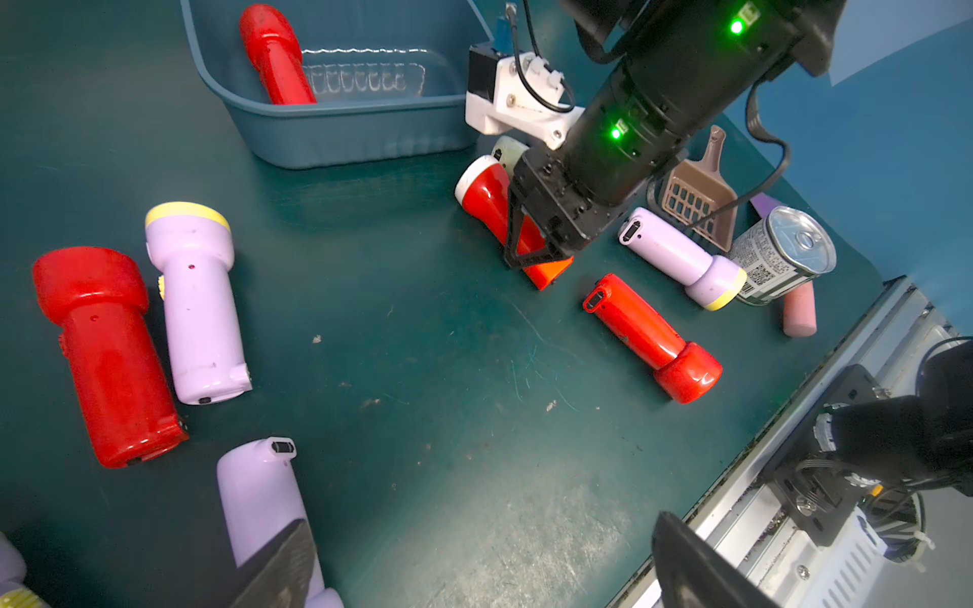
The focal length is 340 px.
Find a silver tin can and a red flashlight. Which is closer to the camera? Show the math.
Silver tin can: pixel (785, 250), depth ~ 30.8 cm
Red flashlight: pixel (687, 372), depth ~ 26.9 cm
Compare the depths: 26.9 < 30.8
Closer: red flashlight
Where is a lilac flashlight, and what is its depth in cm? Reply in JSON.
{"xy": [187, 233], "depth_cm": 20.8}
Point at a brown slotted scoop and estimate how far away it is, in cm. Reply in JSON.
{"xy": [697, 191], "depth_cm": 39.2}
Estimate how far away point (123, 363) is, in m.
0.185
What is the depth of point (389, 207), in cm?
29.8
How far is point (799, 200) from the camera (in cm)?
45.2
